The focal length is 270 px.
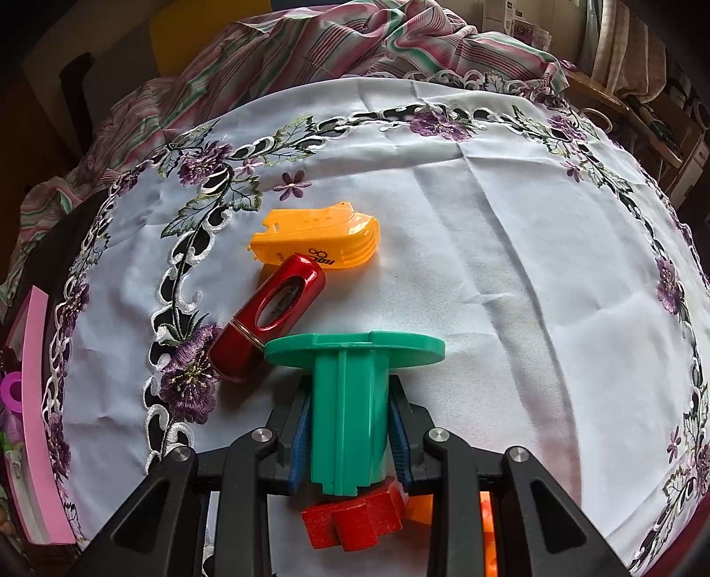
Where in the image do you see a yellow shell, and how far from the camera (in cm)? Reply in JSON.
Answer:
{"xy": [314, 245], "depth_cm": 13.7}

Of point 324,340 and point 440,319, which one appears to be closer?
point 324,340

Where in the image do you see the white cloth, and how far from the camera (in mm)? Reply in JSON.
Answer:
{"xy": [510, 266], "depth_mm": 141}

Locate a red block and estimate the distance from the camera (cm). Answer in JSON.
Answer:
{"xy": [355, 519], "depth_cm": 6.7}

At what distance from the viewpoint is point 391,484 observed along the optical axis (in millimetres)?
85

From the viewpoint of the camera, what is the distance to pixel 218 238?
0.574ft

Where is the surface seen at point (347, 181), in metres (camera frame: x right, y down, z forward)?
(-0.001, -0.093, 0.182)

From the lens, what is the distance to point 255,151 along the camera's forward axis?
21.6cm

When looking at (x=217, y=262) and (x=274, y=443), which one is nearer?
(x=274, y=443)

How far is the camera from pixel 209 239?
0.17 metres

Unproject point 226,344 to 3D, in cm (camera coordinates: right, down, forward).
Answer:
(-5.8, 1.6, 11.9)

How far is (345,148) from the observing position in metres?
0.20

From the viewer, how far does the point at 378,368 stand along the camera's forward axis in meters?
0.10

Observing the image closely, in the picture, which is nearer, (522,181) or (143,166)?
(522,181)

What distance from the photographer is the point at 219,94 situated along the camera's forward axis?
342 millimetres

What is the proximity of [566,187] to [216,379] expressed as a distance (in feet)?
0.99

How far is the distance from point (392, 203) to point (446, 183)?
4.6cm

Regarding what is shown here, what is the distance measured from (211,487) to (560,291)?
0.646 feet

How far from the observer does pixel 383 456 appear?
0.301 feet

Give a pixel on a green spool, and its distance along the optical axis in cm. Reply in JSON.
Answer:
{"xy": [351, 378], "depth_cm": 9.4}

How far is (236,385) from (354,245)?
96 mm

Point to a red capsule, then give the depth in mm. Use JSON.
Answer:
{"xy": [271, 319], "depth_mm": 127}
